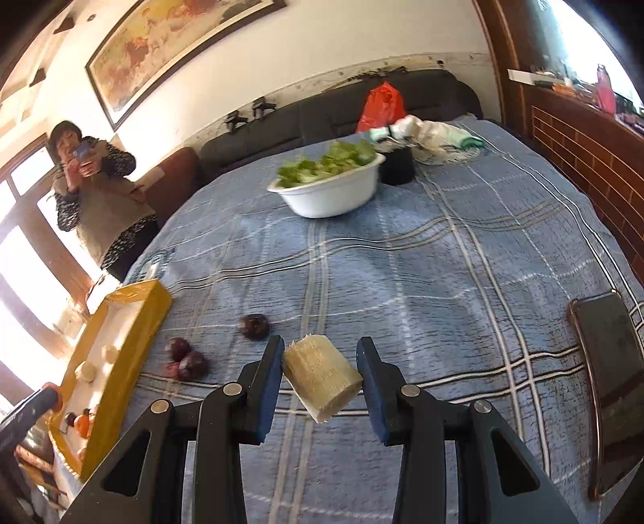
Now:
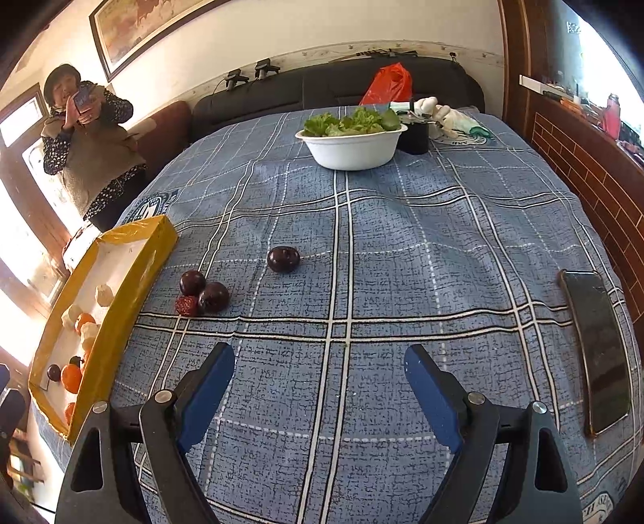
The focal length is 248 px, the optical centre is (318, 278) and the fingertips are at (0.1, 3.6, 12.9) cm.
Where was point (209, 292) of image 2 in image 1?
[188, 360]
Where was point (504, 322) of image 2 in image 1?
[492, 384]
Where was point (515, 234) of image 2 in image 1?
[513, 266]
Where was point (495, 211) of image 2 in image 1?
[489, 239]
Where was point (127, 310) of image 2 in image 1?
[128, 370]
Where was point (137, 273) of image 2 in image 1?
[135, 336]
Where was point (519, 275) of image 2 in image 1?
[514, 322]
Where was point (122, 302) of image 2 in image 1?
[124, 363]
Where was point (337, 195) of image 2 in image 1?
[314, 248]
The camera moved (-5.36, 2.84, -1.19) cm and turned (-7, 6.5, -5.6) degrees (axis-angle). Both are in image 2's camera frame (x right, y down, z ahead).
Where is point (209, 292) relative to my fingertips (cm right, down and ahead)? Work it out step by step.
Same point in image 1: (188, 360)
Lens distortion: too large to triangulate
Depth by eye ≈ 20.4 cm
Right of the camera ≈ -9.7 cm
Down from the camera ≈ 1.3 cm
Offset = (right, down, depth) − fingertips = (-9.7, 1.3, 20.4) − (0.1, 3.6, 12.9) = (-9.8, -2.3, 7.5) cm
Between the fingers? no
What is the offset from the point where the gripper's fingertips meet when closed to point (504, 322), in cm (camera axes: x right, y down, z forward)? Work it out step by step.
Same point in image 1: (492, 384)
Lens distortion: too large to triangulate
Depth by eye ≈ 14.9 cm
Right of the camera ≈ 14.4 cm
Down from the camera ≈ 3.4 cm
Offset = (right, down, depth) − fingertips = (14.4, 3.4, 14.9) − (0.1, 3.6, 12.9) = (14.3, -0.2, 2.0) cm
Between the fingers? no
